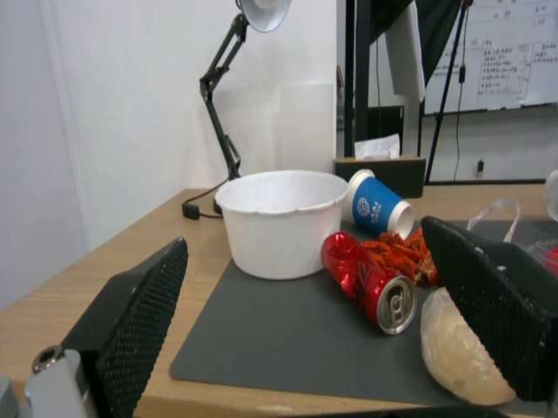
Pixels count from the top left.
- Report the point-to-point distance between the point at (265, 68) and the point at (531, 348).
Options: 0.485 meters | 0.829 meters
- 0.829 meters
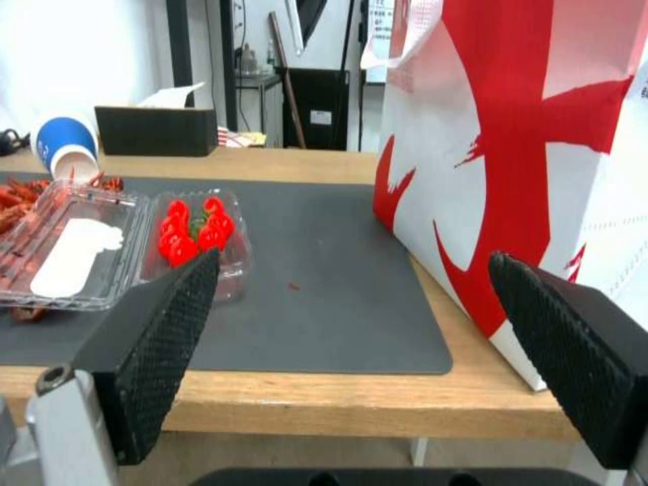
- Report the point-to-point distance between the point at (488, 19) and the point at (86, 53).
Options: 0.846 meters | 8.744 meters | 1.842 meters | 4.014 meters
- 0.846 meters
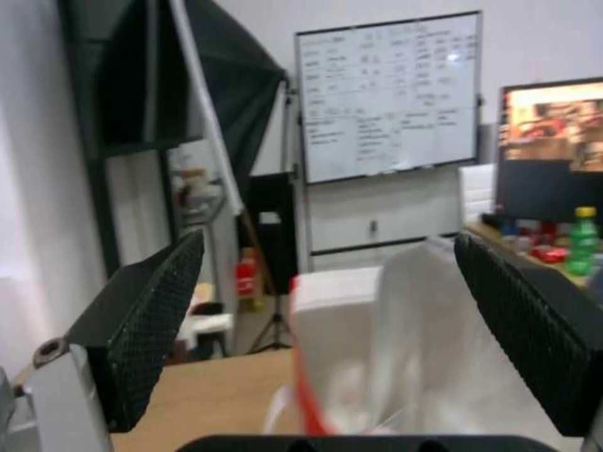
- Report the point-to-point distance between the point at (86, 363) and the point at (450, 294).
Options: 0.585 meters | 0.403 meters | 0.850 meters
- 0.403 meters
